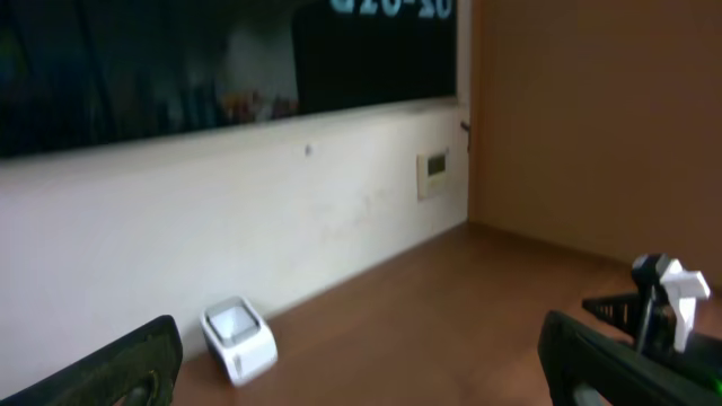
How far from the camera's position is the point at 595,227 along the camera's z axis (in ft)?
3.040

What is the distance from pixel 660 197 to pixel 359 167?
2.226 feet

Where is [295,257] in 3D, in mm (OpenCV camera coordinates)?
(-146, 117, 800)

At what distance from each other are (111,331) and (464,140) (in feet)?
3.167

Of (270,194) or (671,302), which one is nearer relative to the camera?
(671,302)

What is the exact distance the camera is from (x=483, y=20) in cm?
101.1

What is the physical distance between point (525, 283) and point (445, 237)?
30.0 cm

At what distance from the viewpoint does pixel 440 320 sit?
0.724 m

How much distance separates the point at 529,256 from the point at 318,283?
0.545m

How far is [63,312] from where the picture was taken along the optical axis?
0.547 metres

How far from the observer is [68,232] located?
529 mm

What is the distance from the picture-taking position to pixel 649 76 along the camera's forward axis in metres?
0.771

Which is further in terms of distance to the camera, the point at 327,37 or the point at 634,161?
the point at 634,161

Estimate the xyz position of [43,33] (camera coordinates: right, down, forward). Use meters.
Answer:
(-0.411, -0.221, 0.469)

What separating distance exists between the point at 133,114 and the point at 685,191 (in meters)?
1.067

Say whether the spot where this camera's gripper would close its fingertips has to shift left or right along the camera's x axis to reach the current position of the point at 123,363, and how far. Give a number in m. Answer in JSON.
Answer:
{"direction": "left", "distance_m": 0.047}

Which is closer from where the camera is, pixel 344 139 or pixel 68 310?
pixel 68 310

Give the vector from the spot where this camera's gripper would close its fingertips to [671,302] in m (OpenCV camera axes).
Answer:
(0.301, 0.062, 0.255)

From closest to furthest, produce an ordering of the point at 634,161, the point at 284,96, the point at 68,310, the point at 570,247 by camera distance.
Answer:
the point at 68,310 < the point at 284,96 < the point at 634,161 < the point at 570,247

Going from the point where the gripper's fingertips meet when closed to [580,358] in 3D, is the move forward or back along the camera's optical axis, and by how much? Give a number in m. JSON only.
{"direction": "back", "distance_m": 0.017}

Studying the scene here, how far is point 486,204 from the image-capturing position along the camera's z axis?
1151 millimetres

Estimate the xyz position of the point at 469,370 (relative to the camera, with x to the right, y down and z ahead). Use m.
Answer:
(0.177, 0.273, 0.597)

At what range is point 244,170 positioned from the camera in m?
0.681

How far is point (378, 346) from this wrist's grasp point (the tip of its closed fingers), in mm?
614

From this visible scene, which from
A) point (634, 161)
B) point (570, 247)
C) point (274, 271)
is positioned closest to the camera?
point (274, 271)

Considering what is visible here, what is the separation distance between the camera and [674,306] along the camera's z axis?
349mm

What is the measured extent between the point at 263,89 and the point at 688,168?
88.4 cm
